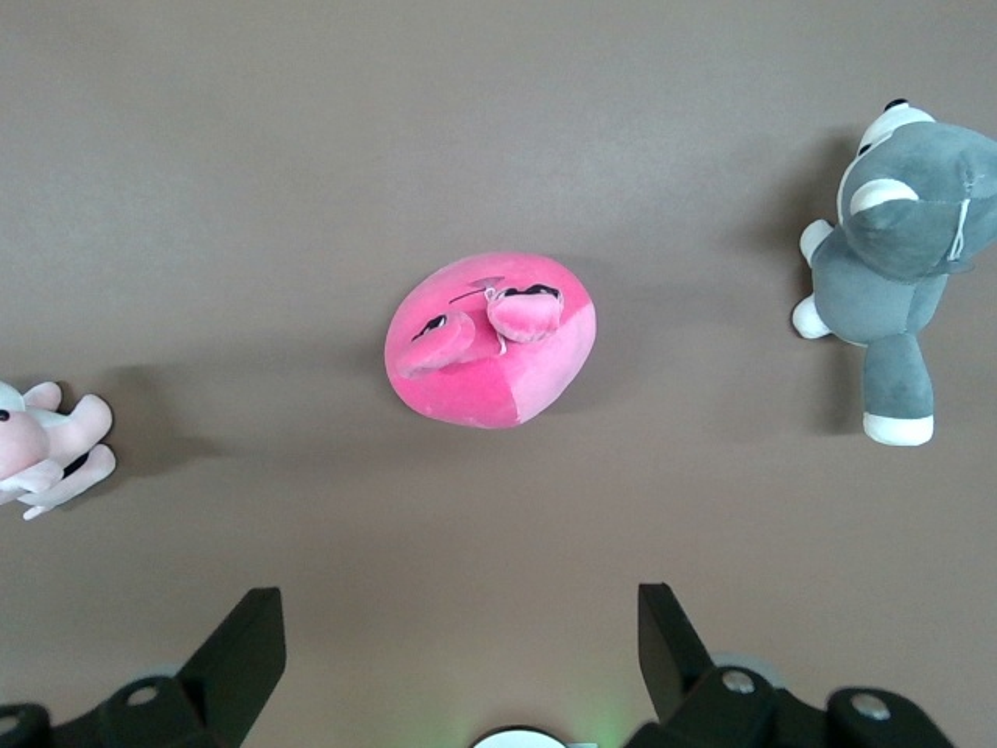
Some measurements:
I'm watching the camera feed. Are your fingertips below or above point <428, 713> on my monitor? Above
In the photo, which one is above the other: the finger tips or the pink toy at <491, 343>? The pink toy at <491, 343>
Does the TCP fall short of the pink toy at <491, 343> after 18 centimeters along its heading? Yes
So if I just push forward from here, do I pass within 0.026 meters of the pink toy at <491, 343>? No
